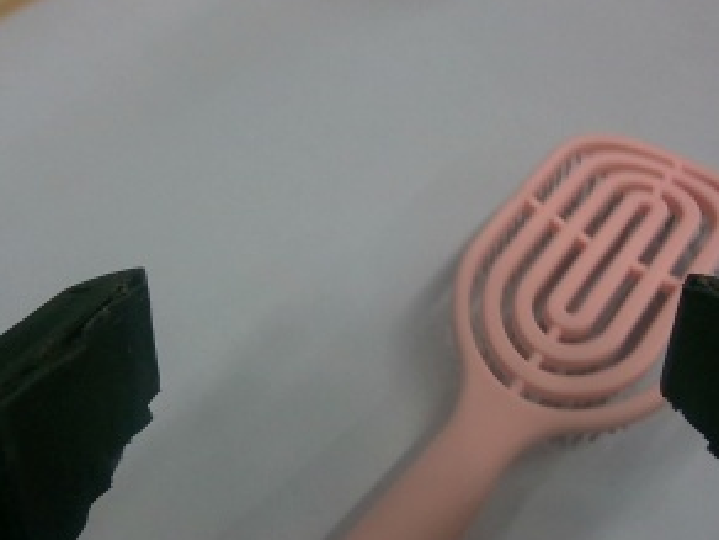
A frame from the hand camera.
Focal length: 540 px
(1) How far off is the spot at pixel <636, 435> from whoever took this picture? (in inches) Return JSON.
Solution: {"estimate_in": 6.7}
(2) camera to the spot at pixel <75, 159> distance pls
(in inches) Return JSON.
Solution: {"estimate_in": 10.3}
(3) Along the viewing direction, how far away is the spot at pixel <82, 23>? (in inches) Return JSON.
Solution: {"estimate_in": 12.8}
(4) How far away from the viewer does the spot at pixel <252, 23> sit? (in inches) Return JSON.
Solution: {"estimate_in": 12.1}
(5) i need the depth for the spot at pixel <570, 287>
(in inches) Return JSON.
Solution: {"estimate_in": 6.4}
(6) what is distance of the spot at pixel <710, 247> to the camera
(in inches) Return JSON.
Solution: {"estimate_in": 6.6}
